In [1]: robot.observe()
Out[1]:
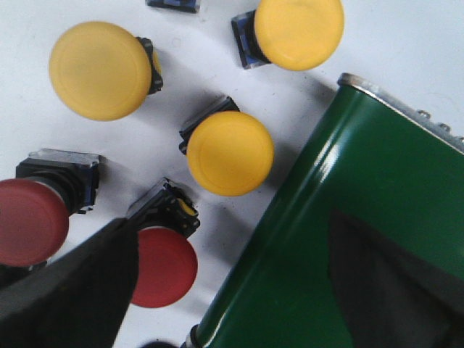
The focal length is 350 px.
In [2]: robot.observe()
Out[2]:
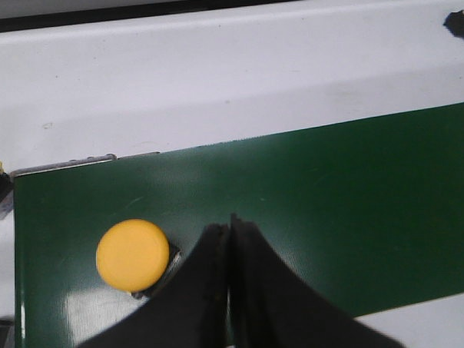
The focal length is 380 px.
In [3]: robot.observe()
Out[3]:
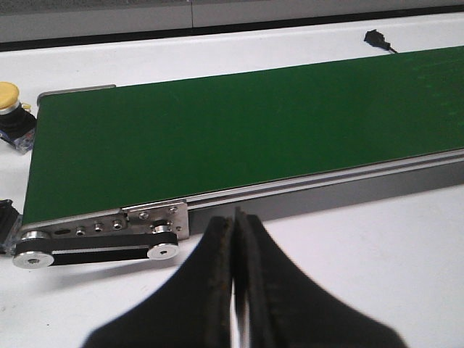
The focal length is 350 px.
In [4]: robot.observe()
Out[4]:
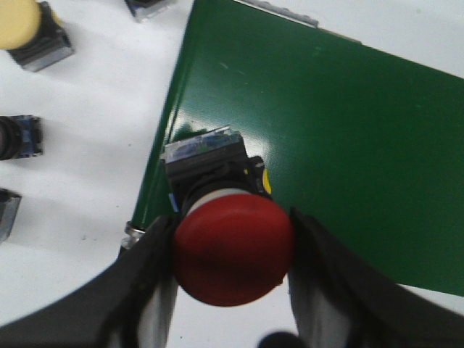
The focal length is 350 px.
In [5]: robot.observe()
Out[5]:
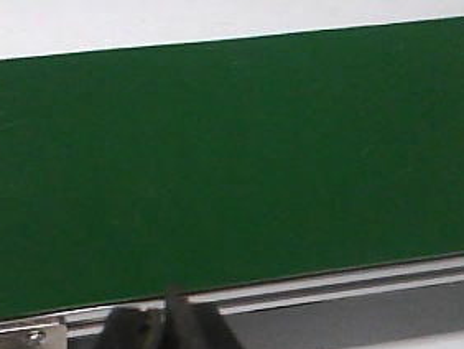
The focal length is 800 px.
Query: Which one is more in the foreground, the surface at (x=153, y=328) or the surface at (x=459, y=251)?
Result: I'd say the surface at (x=153, y=328).
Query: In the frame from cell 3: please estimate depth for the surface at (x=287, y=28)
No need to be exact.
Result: Roughly 588 millimetres.
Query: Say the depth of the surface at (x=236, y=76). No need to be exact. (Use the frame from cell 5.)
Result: The depth is 412 millimetres.
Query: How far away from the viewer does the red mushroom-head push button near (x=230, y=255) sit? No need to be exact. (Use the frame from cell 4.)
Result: Somewhere near 107 millimetres.
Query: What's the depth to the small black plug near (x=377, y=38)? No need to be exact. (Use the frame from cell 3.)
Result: It's roughly 557 millimetres from the lens.
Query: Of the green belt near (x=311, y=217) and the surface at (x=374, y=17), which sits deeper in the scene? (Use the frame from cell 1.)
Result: The surface at (x=374, y=17) is the more distant one.
